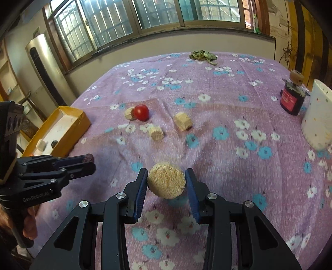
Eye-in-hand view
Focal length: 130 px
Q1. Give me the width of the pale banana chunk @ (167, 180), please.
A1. 34 mm

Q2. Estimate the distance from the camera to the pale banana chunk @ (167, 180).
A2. 103 mm

